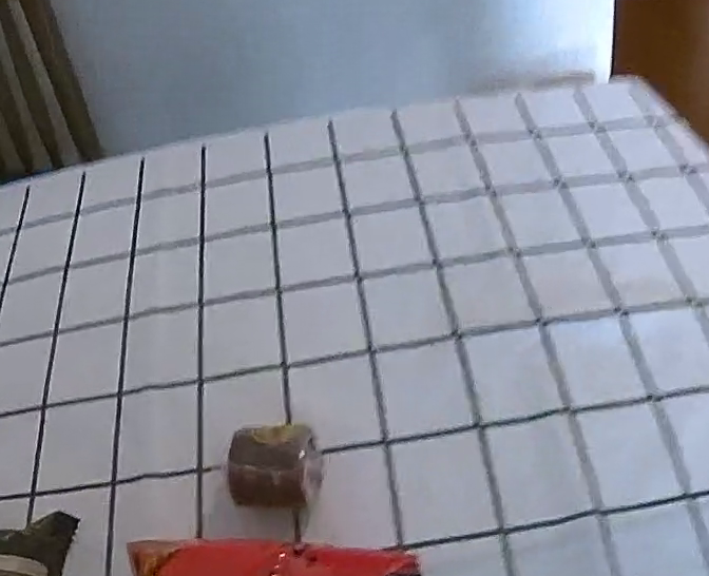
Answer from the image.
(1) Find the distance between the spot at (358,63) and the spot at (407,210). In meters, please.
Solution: That's roughly 0.796 m.
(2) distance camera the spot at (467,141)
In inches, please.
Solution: The spot at (467,141) sits about 17.2 in away.
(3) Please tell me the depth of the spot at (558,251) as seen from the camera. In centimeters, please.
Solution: Looks like 37.0 cm.
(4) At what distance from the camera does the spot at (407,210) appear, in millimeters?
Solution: 401 mm from the camera.
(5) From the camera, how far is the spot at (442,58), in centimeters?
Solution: It's 115.4 cm away.
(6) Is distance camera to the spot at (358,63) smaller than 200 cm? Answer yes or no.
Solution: Yes
